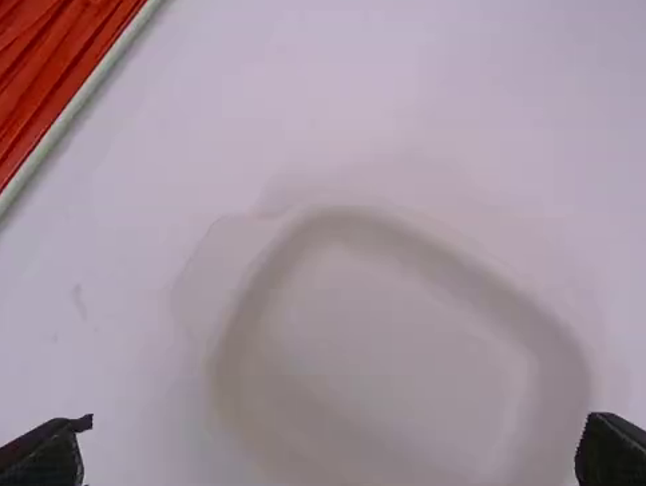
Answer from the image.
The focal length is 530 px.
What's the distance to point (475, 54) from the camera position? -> Roughly 33.7 cm.
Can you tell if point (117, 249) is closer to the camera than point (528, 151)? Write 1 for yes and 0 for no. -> 1
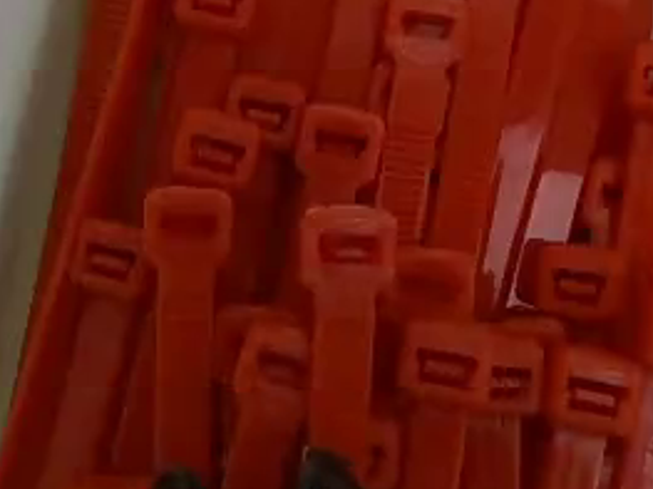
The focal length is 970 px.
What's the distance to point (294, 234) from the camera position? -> Roughly 11.0 cm.
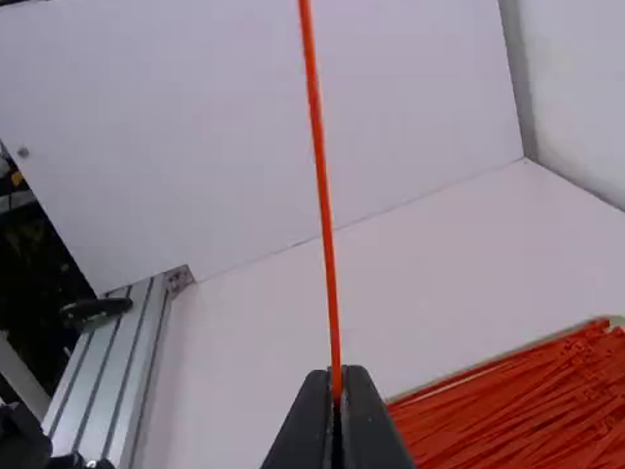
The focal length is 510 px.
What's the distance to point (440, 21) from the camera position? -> Roughly 75.6 cm.
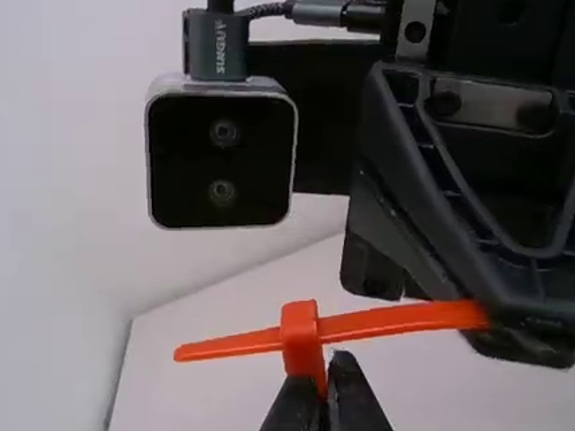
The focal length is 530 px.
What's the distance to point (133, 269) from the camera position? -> Roughly 95.8 cm.
